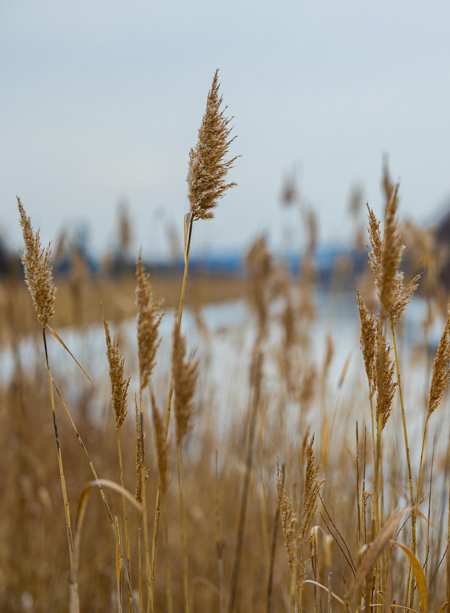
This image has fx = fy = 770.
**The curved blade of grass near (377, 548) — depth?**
1.07 meters

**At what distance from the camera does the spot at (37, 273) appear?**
1.24 meters

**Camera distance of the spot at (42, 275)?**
1.24 meters

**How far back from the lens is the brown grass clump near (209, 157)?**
1.24 meters

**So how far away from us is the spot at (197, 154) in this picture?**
1.26 meters

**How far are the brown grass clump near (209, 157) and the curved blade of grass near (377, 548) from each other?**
0.65 meters

